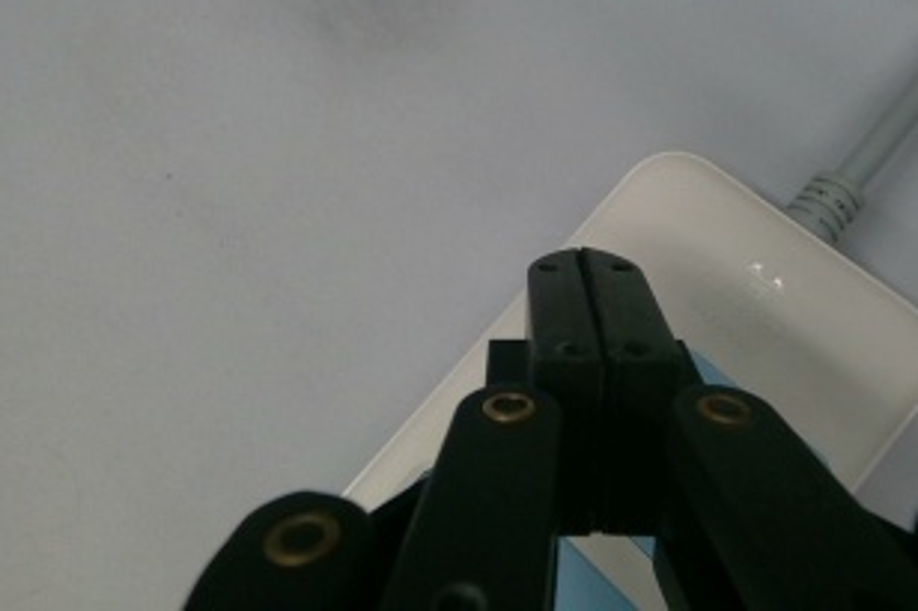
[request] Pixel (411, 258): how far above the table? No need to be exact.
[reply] About 0 mm.
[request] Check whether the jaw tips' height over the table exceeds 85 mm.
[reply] No.
